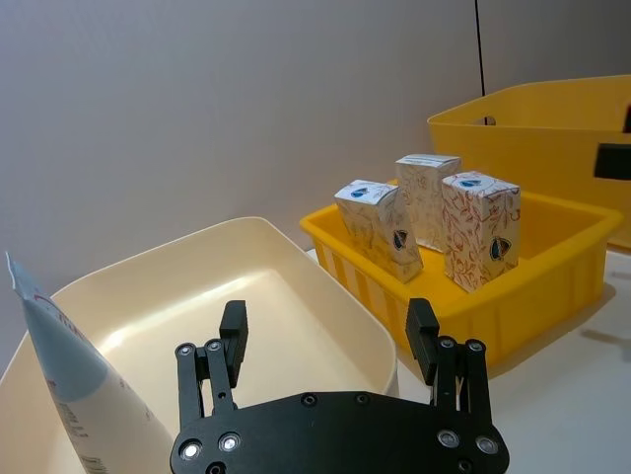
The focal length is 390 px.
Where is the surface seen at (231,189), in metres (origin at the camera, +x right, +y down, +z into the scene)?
(-0.100, -0.060, 0.467)

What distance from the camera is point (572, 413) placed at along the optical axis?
9.26 inches

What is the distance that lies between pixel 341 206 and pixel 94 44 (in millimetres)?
286

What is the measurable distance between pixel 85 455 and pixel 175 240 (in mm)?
279

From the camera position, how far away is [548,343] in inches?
11.21

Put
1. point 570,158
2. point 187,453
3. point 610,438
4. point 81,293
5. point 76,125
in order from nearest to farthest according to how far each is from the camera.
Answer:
point 187,453
point 610,438
point 570,158
point 76,125
point 81,293

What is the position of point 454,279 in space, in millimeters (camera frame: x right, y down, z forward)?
(133, 39, 371)

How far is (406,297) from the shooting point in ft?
0.853

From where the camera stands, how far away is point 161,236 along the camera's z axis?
0.452 metres

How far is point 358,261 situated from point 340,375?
0.093 meters

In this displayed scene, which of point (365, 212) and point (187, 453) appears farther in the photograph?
point (365, 212)

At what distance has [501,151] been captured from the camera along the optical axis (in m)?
0.422

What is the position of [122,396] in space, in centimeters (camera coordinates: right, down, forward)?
(-10.4, 8.5, 20.8)

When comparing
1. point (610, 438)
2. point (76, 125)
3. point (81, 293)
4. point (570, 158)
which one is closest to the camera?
point (610, 438)

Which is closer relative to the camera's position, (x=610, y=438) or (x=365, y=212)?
(x=610, y=438)

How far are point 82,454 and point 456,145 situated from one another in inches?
18.34

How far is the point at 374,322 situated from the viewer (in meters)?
0.233

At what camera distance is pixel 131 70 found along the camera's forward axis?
0.389 metres

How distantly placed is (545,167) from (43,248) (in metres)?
0.525

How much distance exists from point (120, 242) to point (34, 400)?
7.12 inches

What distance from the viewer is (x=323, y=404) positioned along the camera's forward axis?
0.133m

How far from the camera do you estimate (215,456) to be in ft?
0.382

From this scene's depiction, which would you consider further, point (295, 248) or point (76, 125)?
point (76, 125)
